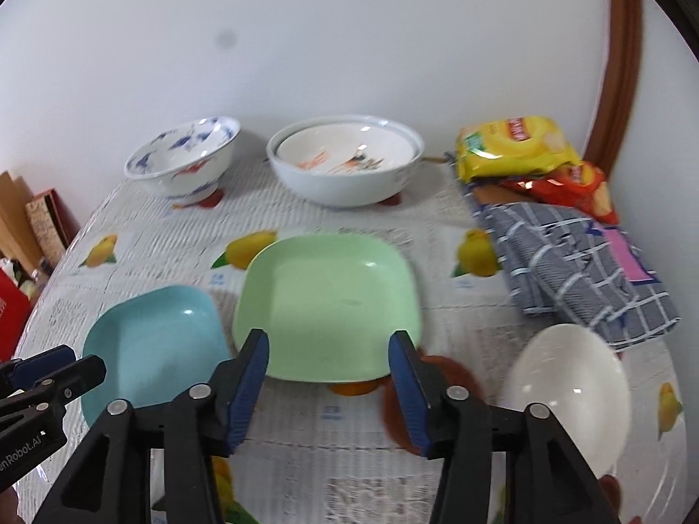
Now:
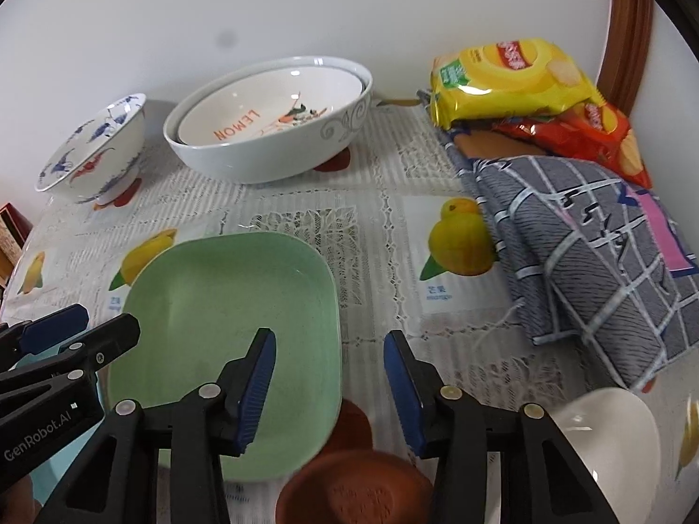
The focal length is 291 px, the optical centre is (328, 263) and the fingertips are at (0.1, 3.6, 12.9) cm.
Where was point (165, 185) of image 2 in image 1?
[252, 198]
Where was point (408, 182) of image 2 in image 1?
[442, 217]
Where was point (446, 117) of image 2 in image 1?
[467, 174]
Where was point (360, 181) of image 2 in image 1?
[410, 213]
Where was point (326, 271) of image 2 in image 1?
[404, 264]
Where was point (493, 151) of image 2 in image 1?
[499, 199]
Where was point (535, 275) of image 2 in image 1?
[524, 273]
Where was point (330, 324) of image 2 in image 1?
[405, 296]
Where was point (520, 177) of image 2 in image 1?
[515, 215]
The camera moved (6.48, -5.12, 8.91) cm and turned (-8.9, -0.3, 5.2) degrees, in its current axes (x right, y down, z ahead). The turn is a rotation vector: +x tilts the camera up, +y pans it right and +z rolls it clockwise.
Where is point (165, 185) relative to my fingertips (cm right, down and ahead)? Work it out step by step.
In image 1: (252, 198)
Lens distortion: too large to triangulate
Depth by eye ≈ 27.0 cm
Right of the camera ≈ -17.7 cm
Down from the camera ≈ -8.4 cm
Offset = (right, down, depth) - fingertips = (-17.7, -8.4, 27.0) - (0.1, 3.6, 12.9) = (-17.8, -12.0, 14.1) cm
Between the fingers? no
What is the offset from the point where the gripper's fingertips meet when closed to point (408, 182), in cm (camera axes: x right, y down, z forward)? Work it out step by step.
In image 1: (442, 217)
Lens distortion: too large to triangulate
Depth by eye ≈ 23.1 cm
Right of the camera ≈ 6.6 cm
Down from the camera ≈ -6.8 cm
Offset = (right, down, depth) - fingertips = (6.6, -6.8, 23.1) - (0.1, 3.6, 12.9) = (6.5, -10.4, 10.2) cm
Between the fingers? no
